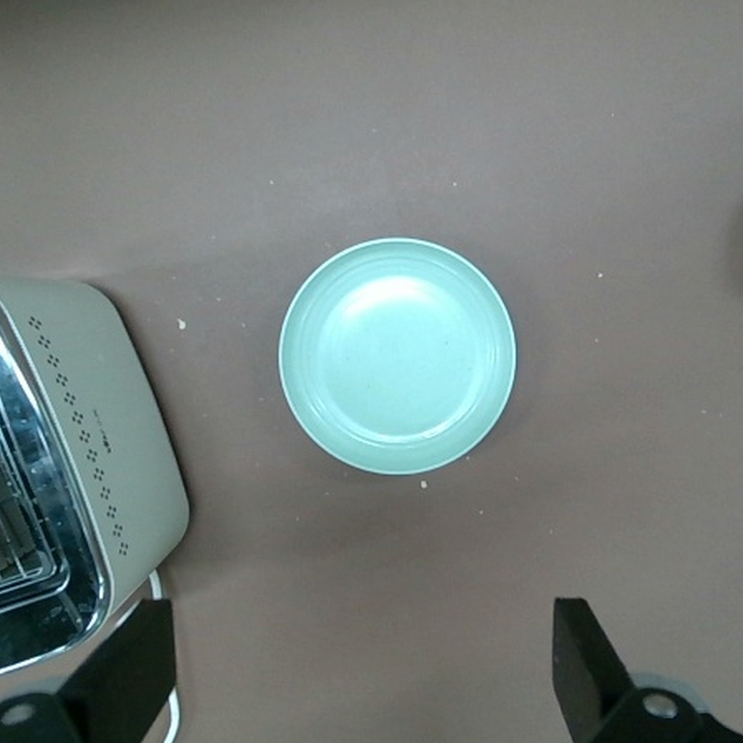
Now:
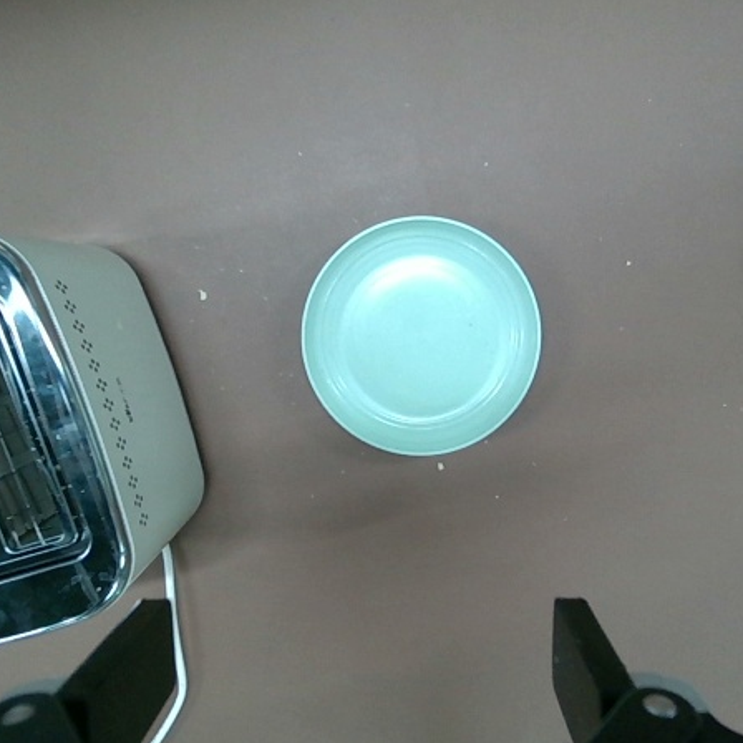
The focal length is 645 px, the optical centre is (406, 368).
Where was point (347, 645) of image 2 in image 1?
[339, 668]
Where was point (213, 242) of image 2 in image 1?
[189, 272]
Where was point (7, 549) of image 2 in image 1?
out of view
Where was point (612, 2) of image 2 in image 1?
[571, 22]
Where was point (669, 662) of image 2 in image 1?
[663, 672]
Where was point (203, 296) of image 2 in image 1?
[182, 325]
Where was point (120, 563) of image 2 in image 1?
[99, 593]
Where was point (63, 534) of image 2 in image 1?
[42, 567]
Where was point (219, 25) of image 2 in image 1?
[188, 61]
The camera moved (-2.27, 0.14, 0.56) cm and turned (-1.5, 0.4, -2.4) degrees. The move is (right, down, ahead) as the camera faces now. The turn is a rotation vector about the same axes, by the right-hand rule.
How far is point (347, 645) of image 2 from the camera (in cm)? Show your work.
Same point in image 1: (339, 668)
Lens distortion: small
With the camera's turn undone = (339, 668) rotated by (1.5, -0.4, 2.4) degrees = (323, 645)
Shift in x = 323 - 347 = -24 px
Pixels from centre = 323 - 406 = -83 px
Depth = (focal length * move right - pixels from centre * move ahead) / shift = (645 * (-2.27) - (-83) * 0.56) / (-24) = (-1464.15 - (-46.48)) / (-24) = -1417.67 / (-24) = 59.1 cm
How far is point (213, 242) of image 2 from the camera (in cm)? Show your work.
Same point in image 1: (189, 272)
Lens distortion: small
With the camera's turn undone = (189, 272) rotated by (1.5, -0.4, 2.4) degrees = (188, 245)
Shift in x = 188 - 213 = -25 px
Pixels from centre = 188 - 406 = -218 px
Depth = (focal length * move right - pixels from centre * move ahead) / shift = (645 * (-2.27) - (-218) * 0.56) / (-25) = (-1464.15 - (-122.08)) / (-25) = -1342.07 / (-25) = 53.7 cm
